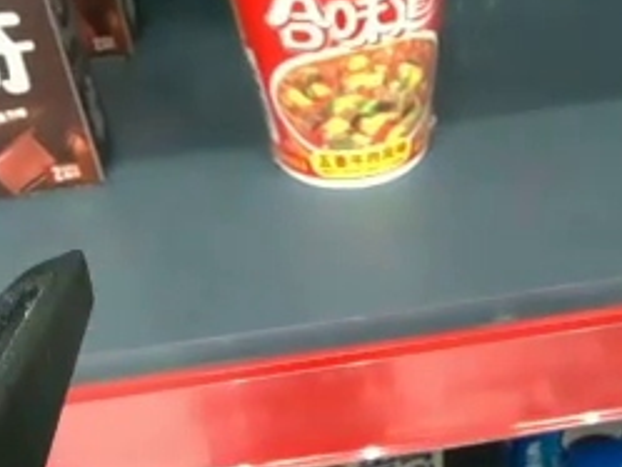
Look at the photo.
Of pixel x=81, y=163 and pixel x=146, y=96, the shallower in depth is pixel x=81, y=163.
Measured from the camera, pixel x=148, y=101 is 41 centimeters away.
The photo places pixel x=261, y=3 at a depth of 29 centimeters.
